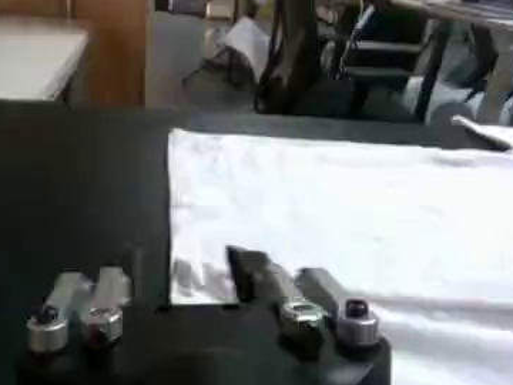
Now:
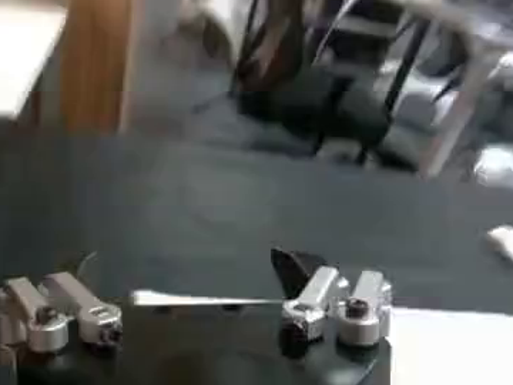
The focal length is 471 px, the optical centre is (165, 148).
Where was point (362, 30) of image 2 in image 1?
[383, 49]
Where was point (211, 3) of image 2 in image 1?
[231, 37]
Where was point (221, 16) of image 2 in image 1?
[242, 49]
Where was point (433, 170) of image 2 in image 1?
hidden
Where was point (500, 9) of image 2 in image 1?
out of view
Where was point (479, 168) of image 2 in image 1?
out of view
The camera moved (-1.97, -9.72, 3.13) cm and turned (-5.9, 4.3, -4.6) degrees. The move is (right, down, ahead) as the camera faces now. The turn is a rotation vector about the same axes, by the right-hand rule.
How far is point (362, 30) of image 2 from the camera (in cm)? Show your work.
Same point in image 1: (383, 49)
Lens distortion: small
Corrected for the turn = (383, 49) rotated by (5.9, -4.3, 4.6) degrees = (355, 18)
Disparity in y = 18 − 30 = -12 px
Pixels from centre = 18 − 148 = -130 px
Depth = (focal length × move down − pixels from centre × move ahead) ÷ disparity = (471 × (-9.72) − (-130) × 3.13) ÷ (-12) = (-4578.12 − (-406.9)) ÷ (-12) = -4171.22 ÷ (-12) = 347.6 cm
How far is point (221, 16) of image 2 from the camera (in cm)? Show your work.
Same point in image 1: (242, 49)
Lens distortion: small
Corrected for the turn = (242, 49) rotated by (5.9, -4.3, 4.6) degrees = (217, 4)
Disparity in y = 4 − 16 = -12 px
Pixels from centre = 4 − 148 = -144 px
Depth = (focal length × move down − pixels from centre × move ahead) ÷ disparity = (471 × (-9.72) − (-144) × 3.13) ÷ (-12) = (-4578.12 − (-450.72)) ÷ (-12) = -4127.4 ÷ (-12) = 343.9 cm
